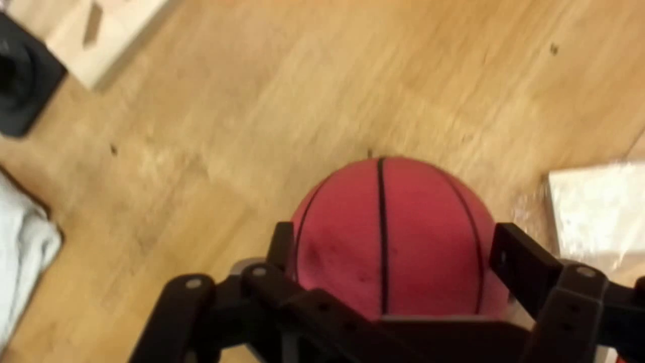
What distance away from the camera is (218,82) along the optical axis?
0.28m

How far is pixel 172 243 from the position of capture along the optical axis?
279 millimetres

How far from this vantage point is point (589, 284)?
11.0 cm

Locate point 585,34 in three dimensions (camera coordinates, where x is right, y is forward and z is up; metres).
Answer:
(0.176, 0.249, 0.101)

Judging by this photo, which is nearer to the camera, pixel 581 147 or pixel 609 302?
pixel 609 302

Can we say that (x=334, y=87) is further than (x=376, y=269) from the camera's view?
Yes

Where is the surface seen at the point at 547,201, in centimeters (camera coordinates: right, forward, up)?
(14.6, 24.2, -1.1)

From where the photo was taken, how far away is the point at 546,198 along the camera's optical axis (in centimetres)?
24.5

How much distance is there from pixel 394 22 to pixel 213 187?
0.18 metres

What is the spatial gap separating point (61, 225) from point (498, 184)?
12.96 inches

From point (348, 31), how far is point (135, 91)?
0.17 meters

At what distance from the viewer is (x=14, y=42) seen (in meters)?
0.29

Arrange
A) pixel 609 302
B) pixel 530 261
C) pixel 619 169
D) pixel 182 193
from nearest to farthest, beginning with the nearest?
pixel 609 302
pixel 530 261
pixel 619 169
pixel 182 193

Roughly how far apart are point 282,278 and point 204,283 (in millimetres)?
22

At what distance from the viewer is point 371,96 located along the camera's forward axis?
0.867 feet

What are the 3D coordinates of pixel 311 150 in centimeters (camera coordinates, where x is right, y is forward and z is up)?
(-1.0, 26.8, 2.4)

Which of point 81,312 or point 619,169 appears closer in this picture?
point 619,169

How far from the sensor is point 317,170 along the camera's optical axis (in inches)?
10.51

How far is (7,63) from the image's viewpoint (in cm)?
29.1

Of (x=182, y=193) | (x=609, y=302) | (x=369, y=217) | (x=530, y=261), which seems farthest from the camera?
(x=182, y=193)

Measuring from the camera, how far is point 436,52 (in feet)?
0.85

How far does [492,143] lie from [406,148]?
0.06 meters

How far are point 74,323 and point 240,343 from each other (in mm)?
244
